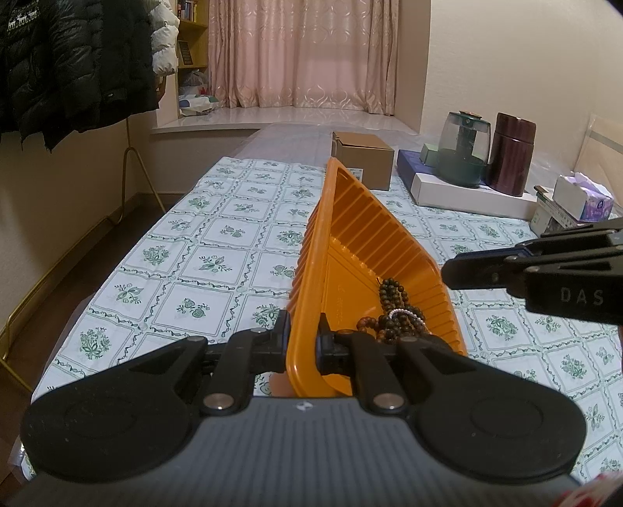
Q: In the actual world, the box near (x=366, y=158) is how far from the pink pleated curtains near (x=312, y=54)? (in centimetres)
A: Roughly 170.7 cm.
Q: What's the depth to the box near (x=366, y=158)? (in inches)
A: Roughly 24.8 in.
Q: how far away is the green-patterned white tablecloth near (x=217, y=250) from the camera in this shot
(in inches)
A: Roughly 16.9 in.
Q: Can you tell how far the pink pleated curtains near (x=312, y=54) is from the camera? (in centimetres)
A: Roughly 181.6 cm.
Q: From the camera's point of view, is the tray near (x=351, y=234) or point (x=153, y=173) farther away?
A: Point (x=153, y=173).
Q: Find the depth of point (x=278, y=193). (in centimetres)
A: Roughly 61.3 cm.
